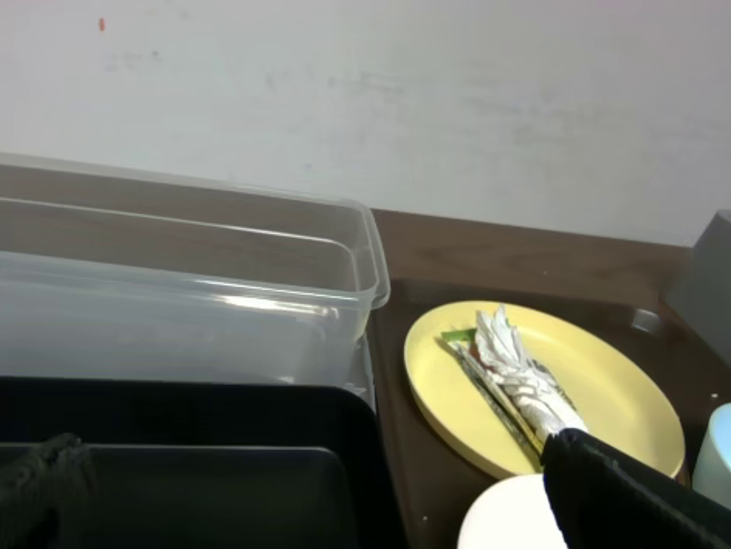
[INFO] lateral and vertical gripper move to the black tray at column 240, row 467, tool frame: left by 4.1 centimetres; down by 14.3 centimetres
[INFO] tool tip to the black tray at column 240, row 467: 19.9 centimetres
